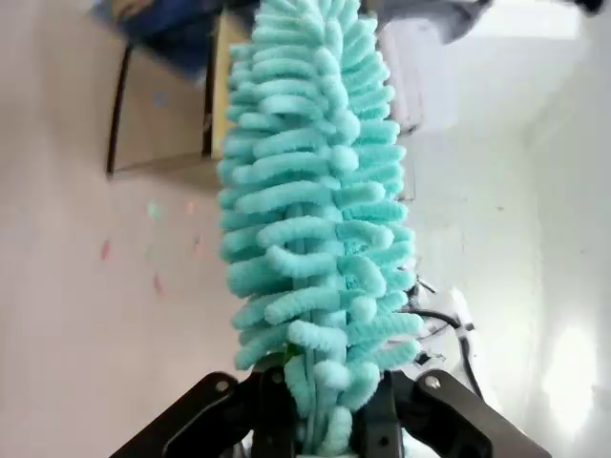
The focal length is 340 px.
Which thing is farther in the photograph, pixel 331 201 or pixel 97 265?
pixel 97 265

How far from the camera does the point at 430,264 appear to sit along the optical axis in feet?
13.064

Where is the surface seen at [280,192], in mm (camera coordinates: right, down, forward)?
(-10, -16, 101)

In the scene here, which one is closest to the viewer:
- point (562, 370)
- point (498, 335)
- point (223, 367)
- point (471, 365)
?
point (223, 367)

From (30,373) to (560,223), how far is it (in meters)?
3.932

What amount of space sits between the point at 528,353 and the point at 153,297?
14.335ft

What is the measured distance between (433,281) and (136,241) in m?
3.932

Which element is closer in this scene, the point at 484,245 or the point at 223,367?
the point at 223,367

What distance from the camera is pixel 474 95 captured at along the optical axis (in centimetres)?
302.5

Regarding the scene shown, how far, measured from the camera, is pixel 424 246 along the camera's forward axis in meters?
4.009

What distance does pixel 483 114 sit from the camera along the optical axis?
3.368m

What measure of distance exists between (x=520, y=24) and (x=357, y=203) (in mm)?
2825

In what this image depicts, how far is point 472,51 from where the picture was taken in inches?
90.94

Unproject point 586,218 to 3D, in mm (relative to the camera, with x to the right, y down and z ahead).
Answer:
(2457, -260, 2397)

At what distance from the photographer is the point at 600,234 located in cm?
217.0

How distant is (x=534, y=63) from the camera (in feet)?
7.376

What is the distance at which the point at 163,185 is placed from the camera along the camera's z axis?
50.5 centimetres

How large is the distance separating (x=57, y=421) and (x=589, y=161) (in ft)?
11.445

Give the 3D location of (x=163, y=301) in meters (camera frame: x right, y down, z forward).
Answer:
(-0.227, 0.083, 0.489)

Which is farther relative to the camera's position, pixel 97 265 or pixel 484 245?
pixel 484 245

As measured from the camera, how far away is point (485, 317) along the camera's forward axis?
3.717m

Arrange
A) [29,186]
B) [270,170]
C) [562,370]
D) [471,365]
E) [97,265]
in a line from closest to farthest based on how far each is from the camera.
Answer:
[270,170]
[29,186]
[97,265]
[471,365]
[562,370]

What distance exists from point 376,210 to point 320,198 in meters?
0.019
